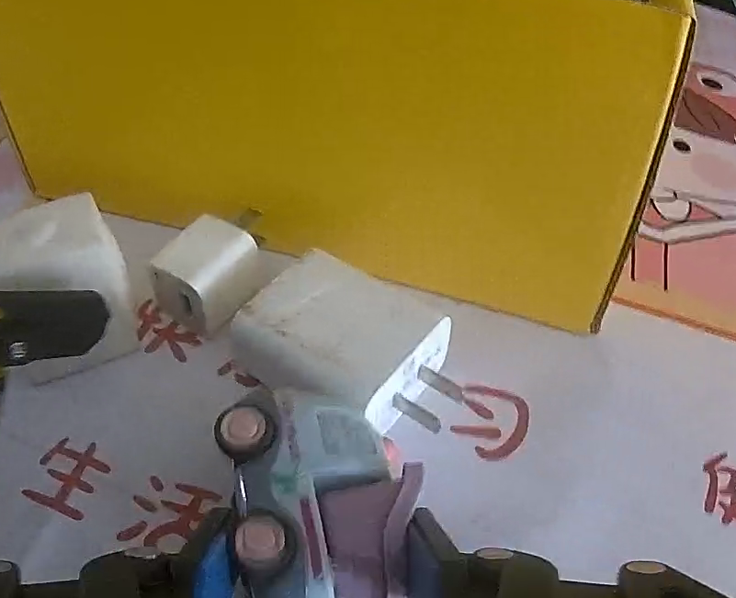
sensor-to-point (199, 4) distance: 17.9 centimetres.
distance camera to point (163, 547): 17.4 centimetres.
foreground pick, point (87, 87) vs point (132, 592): Point (132, 592).
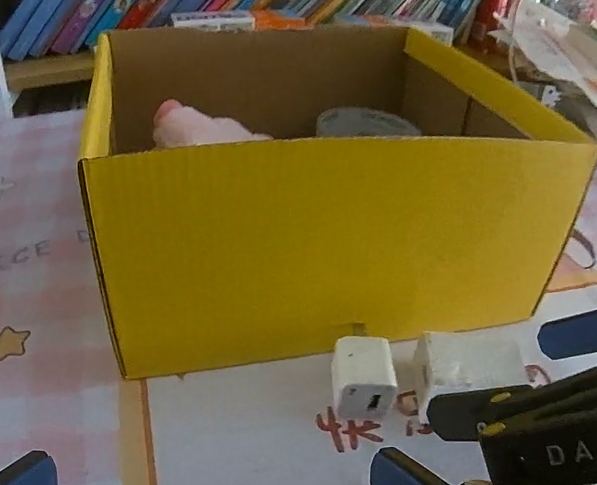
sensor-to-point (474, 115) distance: 32.5 centimetres.
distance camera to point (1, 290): 27.8 centimetres.
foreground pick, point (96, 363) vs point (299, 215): Point (299, 215).
